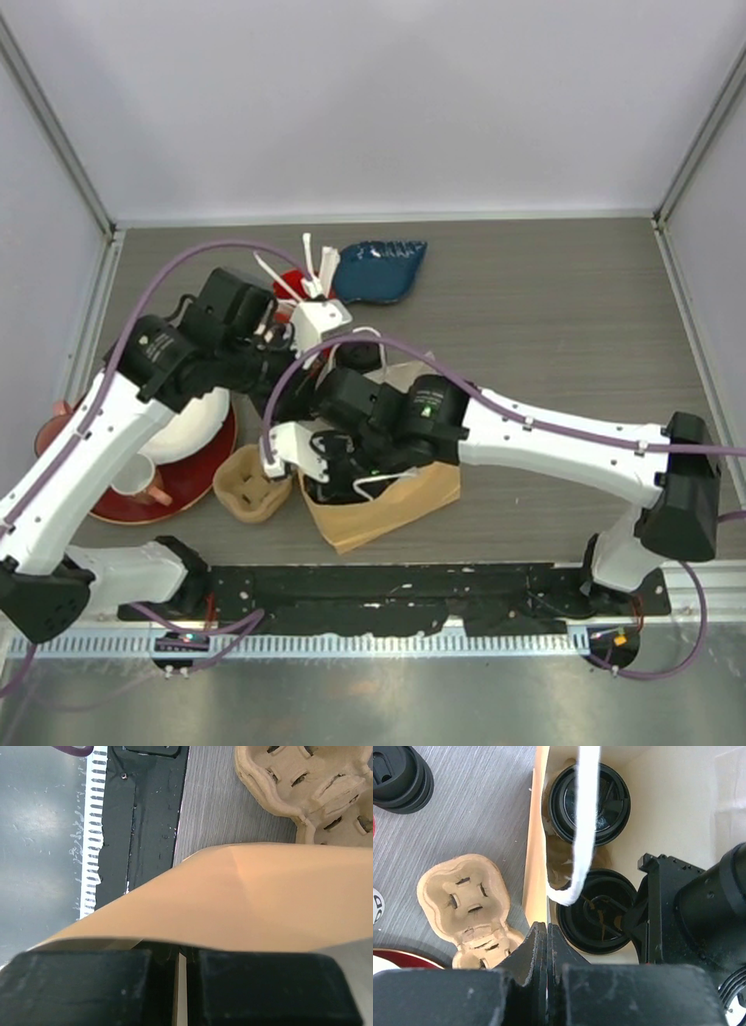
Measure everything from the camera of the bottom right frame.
In 3D, how far are the fingertips from the cup carrier seen at column 470, row 905? Reply in plain English.
=> About 0.236 m from the cup carrier seen at column 470, row 905.
Please report the left/right offset of the coffee lids seen at column 616, row 798 from the gripper. Tell me briefly.
=> Maybe 0.076 m to the right.
Still short of the coffee lids seen at column 616, row 798 after the jaws advance 0.093 m straight ahead? (Y/N)
=> Y
